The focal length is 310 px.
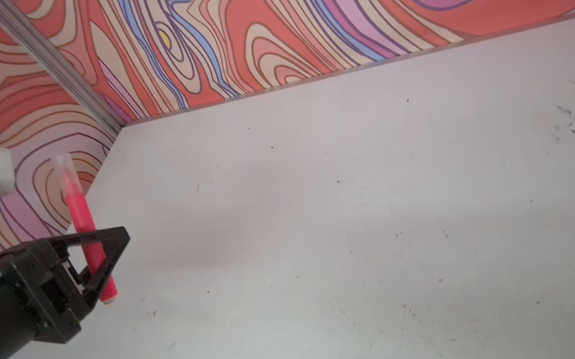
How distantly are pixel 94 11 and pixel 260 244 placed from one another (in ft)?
1.750

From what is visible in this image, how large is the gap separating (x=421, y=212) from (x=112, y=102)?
0.736m

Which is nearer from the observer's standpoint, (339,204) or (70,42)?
(339,204)

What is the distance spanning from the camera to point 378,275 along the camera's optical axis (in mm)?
331

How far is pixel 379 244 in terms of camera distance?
0.353 meters

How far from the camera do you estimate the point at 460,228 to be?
0.334 meters

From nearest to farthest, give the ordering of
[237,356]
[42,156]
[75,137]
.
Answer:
[237,356] < [42,156] < [75,137]

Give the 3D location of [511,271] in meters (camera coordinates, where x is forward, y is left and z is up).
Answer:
(0.294, -0.212, -0.083)

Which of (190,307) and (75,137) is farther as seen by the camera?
(75,137)

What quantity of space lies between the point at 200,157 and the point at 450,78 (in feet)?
1.384

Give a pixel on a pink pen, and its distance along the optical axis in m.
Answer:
(83,219), 0.261 m

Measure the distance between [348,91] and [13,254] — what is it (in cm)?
47.8

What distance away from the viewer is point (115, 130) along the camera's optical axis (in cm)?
77.3

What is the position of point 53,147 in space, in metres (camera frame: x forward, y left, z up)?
(0.646, 0.510, 0.063)

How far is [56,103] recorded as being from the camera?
66.5 cm

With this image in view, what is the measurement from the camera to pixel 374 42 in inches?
21.85

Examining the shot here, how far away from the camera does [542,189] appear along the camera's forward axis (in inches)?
13.02

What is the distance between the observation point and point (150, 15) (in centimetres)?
57.9
